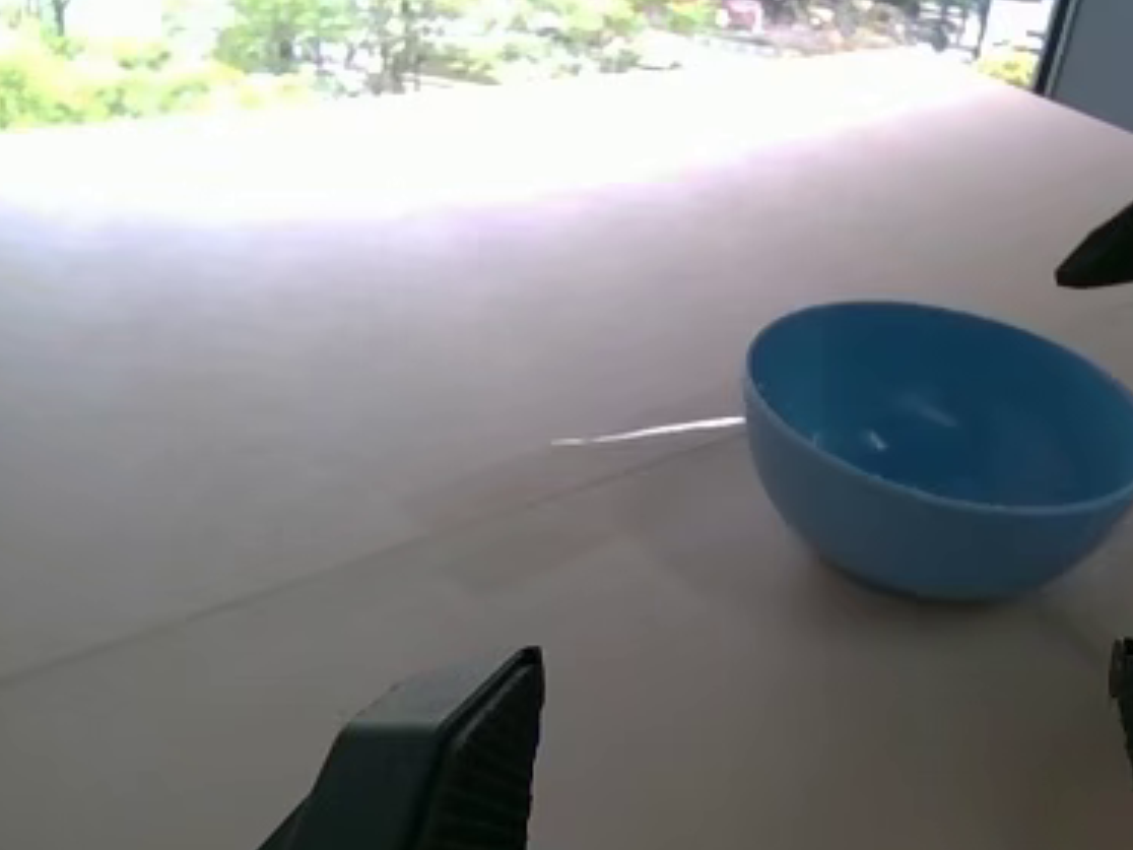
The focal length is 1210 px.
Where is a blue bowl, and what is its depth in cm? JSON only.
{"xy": [948, 452], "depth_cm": 40.8}
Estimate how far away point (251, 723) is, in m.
0.295
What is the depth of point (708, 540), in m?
0.374
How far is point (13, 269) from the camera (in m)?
0.467
